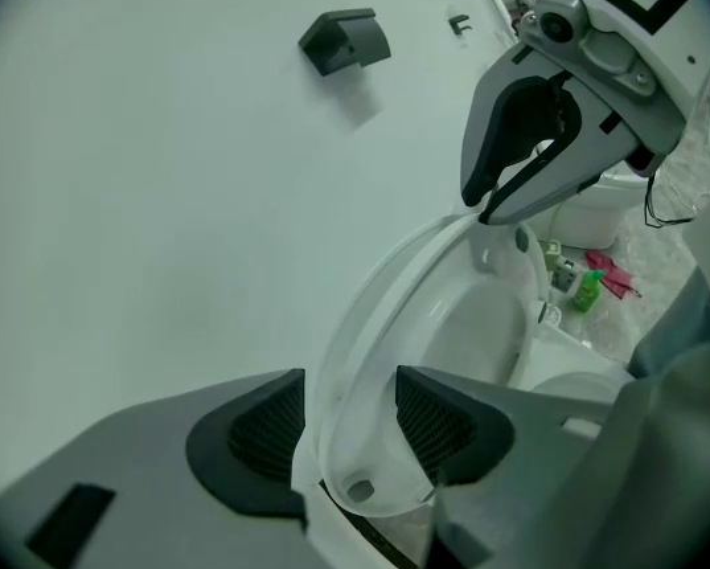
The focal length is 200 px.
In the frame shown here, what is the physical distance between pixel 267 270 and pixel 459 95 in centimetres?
117.5

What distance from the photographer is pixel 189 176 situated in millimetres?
241

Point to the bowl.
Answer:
(480, 324)

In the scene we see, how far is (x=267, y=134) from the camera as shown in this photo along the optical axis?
29.5 cm

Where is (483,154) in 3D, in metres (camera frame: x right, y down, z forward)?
(0.087, -0.086, 0.104)

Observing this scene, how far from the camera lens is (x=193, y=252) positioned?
27.9 centimetres

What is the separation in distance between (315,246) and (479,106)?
37.6 cm

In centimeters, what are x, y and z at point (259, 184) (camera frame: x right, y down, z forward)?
(-17.5, -18.0, 31.7)

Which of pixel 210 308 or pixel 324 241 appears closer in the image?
pixel 210 308

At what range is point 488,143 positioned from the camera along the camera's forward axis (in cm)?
9.9

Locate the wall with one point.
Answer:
(130, 193)

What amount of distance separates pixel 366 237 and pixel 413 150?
347 millimetres

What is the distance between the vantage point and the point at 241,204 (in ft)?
1.010

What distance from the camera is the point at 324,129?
358 mm

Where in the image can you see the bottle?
[586,291]

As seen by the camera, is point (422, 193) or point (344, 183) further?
point (422, 193)

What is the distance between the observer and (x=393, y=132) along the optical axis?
18.81 inches

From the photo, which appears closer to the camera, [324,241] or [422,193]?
[324,241]

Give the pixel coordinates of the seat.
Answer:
(389, 310)

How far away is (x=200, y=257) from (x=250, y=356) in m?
0.226

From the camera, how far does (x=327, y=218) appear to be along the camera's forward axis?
42.6 cm
